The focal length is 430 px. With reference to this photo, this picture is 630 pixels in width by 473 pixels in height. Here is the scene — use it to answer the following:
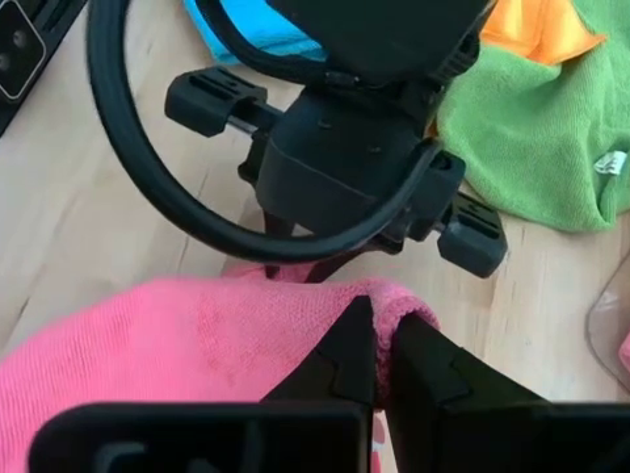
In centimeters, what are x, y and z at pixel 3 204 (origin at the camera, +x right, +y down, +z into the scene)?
(-17.8, -1.8, 25.1)

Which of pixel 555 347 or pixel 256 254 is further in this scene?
pixel 555 347

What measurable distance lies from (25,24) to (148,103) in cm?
7.4

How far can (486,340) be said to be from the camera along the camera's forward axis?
0.290 m

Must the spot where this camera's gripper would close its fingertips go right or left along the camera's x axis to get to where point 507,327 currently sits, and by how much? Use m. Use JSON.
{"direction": "right", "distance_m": 0.121}

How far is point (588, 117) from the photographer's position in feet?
1.071

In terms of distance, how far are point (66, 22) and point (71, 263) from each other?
0.545 feet

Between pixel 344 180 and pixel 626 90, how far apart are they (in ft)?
1.299

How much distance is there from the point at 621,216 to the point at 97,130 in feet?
1.348

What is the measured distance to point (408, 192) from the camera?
149mm

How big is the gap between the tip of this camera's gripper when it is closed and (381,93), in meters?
0.093

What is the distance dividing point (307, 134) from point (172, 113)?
95 mm

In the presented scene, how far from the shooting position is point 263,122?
219mm

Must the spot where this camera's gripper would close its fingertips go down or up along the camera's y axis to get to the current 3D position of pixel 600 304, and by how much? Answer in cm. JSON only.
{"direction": "down", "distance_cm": 3.4}

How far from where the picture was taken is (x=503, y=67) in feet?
1.022

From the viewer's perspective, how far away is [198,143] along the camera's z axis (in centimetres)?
28.8

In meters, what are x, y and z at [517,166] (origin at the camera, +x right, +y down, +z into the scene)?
(0.158, -0.055, 0.322)

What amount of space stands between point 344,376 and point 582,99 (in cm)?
36.3

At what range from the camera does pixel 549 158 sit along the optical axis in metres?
0.319

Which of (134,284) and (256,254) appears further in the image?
(134,284)

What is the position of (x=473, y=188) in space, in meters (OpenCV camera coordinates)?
(0.123, -0.037, 0.325)

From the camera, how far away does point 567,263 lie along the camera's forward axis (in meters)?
0.324

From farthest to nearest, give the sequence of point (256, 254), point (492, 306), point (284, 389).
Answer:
1. point (492, 306)
2. point (256, 254)
3. point (284, 389)

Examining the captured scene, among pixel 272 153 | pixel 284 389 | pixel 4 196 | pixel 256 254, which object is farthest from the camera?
pixel 4 196

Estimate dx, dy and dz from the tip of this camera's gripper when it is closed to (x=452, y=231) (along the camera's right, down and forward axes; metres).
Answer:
(0.051, -0.021, 0.096)

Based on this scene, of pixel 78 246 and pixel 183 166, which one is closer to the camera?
pixel 78 246

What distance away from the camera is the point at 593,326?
0.312 meters
